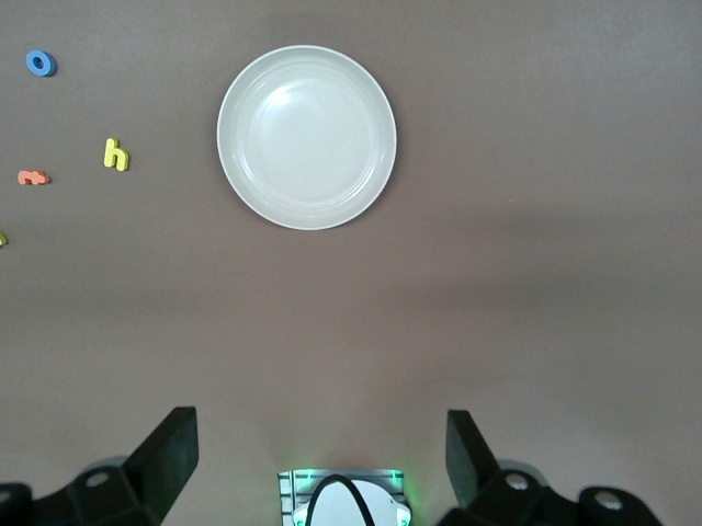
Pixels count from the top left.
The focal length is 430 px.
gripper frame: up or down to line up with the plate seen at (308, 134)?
Up.
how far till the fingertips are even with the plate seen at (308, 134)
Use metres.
0.344 metres.
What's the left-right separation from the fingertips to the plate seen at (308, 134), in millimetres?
Left 37 millimetres.
